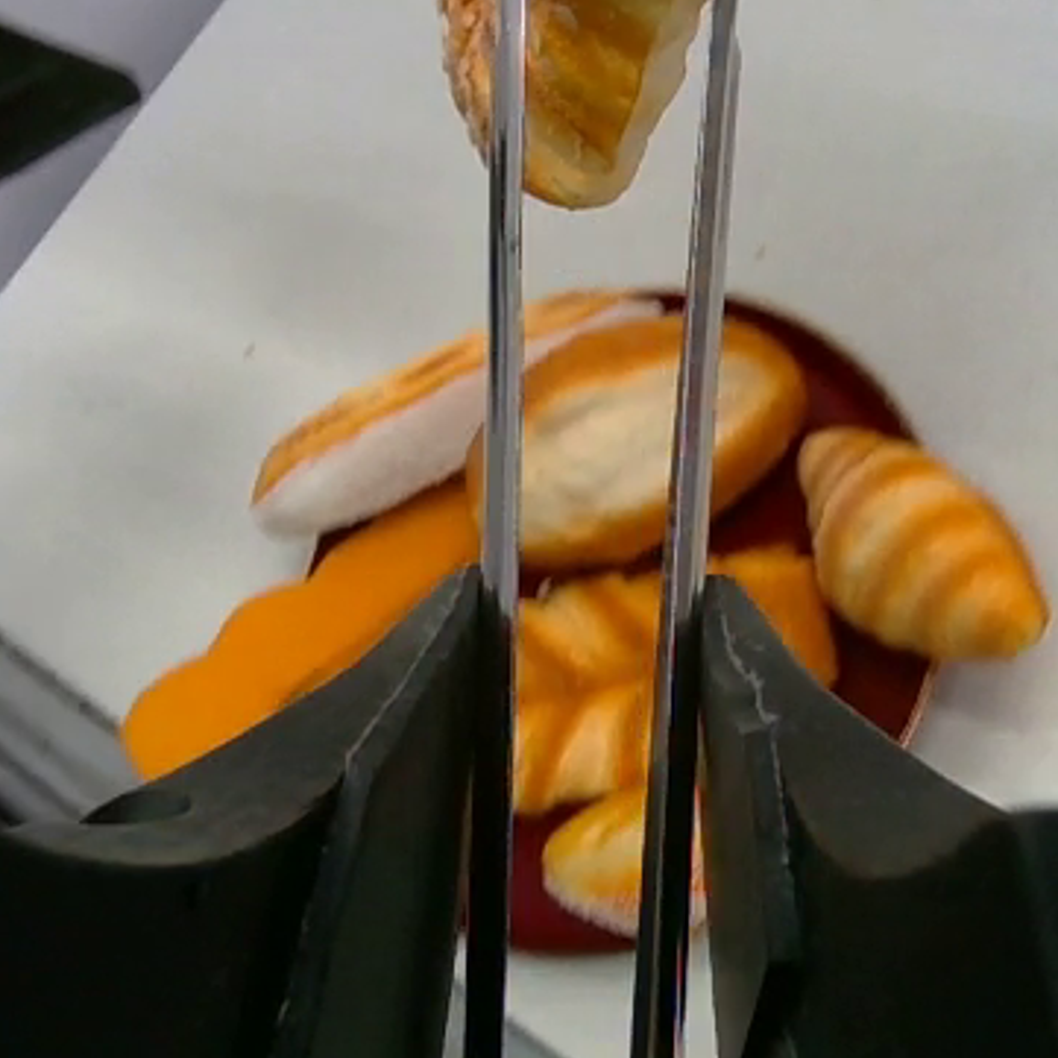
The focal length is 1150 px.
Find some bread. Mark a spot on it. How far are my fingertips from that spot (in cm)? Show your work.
Where the fingertips would meet: at (593, 602), depth ≈ 14.9 cm
Bread: at (924, 567), depth ≈ 39.5 cm
Ahead = object depth − fingertip depth = 39.5 − 14.9 = 24.6 cm
Right of the fingertips ≈ 10.3 cm
Down from the fingertips ≈ 1.5 cm
Straight-line distance = √(ahead² + right² + down²) = √(24.6² + 10.3² + 1.5²) = 26.7 cm
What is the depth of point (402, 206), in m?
0.68
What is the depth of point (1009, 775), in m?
0.42
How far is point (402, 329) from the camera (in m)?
0.64
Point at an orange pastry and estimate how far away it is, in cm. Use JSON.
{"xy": [599, 397], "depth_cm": 45.2}
